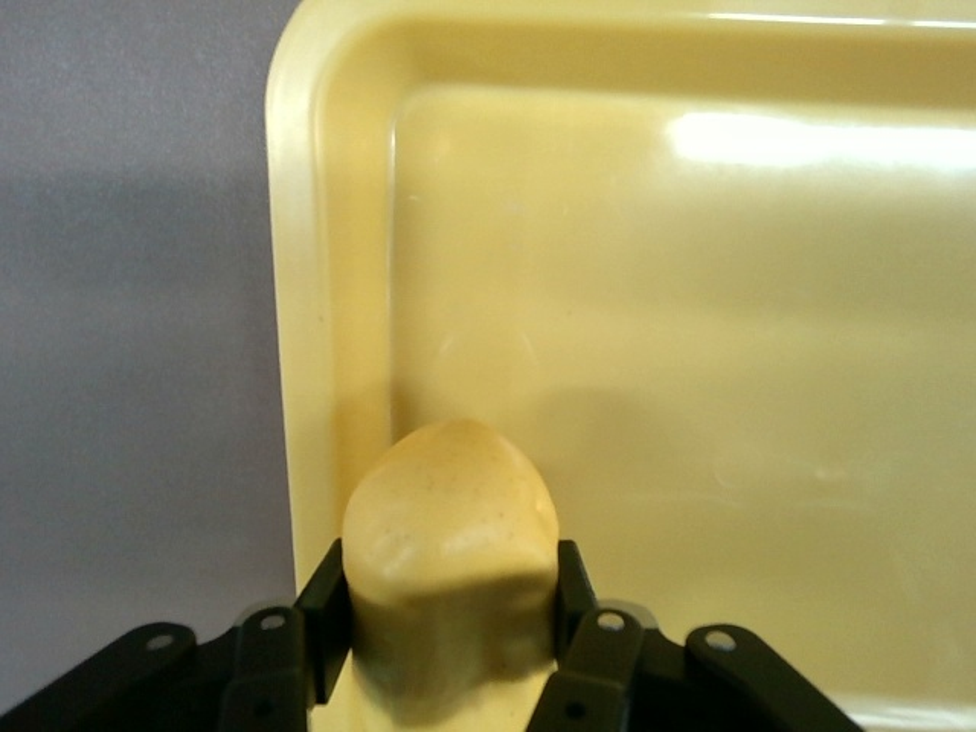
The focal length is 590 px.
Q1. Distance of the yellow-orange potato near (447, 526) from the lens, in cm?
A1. Estimated at 12.6 centimetres.

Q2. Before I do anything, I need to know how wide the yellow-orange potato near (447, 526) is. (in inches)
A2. My estimate is 1.8 inches.

